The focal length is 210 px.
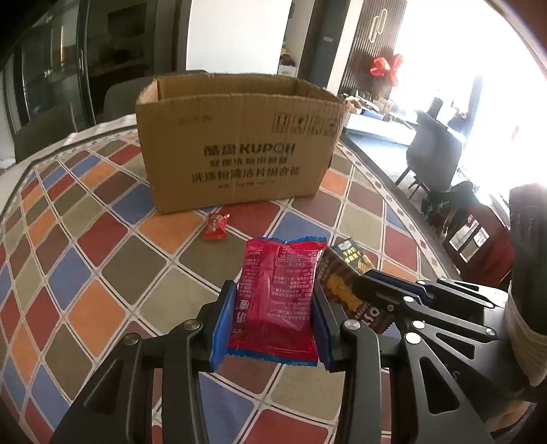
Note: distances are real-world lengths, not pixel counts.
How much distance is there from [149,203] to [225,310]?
242 mm

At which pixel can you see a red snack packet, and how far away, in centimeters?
(279, 297), 10.8 centimeters

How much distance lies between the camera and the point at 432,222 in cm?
48.7

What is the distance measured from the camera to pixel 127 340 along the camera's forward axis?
2.38 inches

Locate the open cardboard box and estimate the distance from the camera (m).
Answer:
[239,150], 0.211 m

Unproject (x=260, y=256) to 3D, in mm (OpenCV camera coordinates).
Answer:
(-6, 14, 126)

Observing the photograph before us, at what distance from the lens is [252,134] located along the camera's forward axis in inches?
7.85

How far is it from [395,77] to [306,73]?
1558mm

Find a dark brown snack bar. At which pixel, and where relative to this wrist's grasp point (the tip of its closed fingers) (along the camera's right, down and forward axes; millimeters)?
[337, 283], offset (56, 9, 39)

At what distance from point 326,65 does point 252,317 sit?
10.822ft

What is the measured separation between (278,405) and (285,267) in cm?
13.7

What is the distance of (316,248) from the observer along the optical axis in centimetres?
12.5

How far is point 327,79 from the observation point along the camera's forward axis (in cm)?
228.5

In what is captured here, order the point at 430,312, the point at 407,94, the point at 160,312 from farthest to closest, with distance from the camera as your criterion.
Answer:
the point at 407,94 > the point at 160,312 > the point at 430,312

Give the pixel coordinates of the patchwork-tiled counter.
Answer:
(85,239)

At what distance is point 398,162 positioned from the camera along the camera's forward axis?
2.193 m

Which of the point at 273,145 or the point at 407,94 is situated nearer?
the point at 273,145

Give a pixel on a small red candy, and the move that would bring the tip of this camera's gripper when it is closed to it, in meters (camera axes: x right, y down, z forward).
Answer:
(215, 226), offset (-0.063, -0.042, 0.107)

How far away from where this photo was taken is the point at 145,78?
0.443 metres

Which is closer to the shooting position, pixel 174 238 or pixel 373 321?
pixel 373 321

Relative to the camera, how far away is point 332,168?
0.382 m

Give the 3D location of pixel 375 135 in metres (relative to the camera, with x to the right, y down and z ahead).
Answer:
(1.342, -1.240, 2.250)
